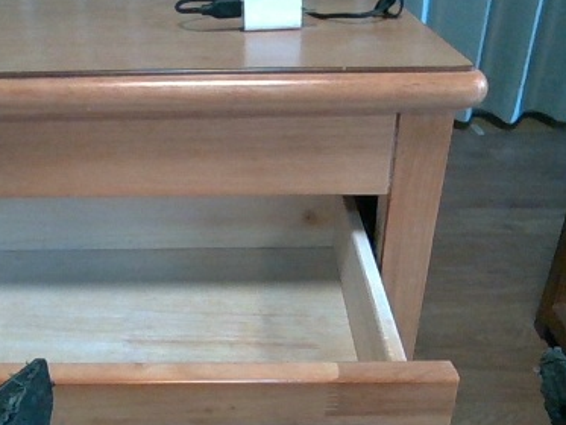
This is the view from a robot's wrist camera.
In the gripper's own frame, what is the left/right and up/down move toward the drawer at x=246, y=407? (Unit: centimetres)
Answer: left by 0.5 centimetres, then down by 13.8 centimetres
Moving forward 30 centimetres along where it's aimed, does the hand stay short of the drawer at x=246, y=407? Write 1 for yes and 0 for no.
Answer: 0
